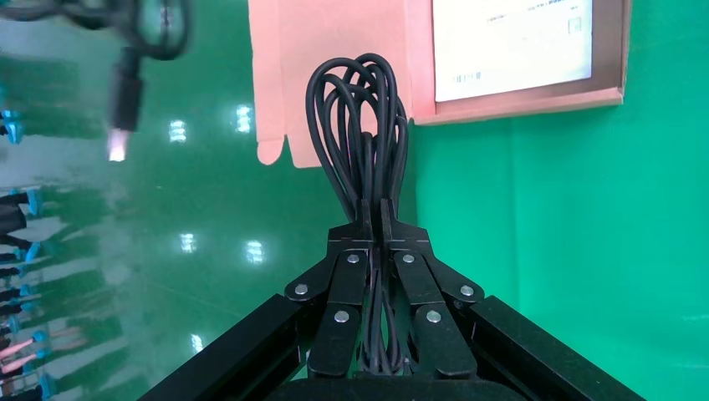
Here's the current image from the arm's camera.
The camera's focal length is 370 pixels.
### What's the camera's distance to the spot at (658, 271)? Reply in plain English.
Roughly 12 inches.

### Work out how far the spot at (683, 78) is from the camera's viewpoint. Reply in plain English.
11 inches from the camera.

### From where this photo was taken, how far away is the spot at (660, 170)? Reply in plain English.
12 inches.

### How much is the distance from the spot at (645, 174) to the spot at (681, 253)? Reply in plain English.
That's roughly 3 inches.

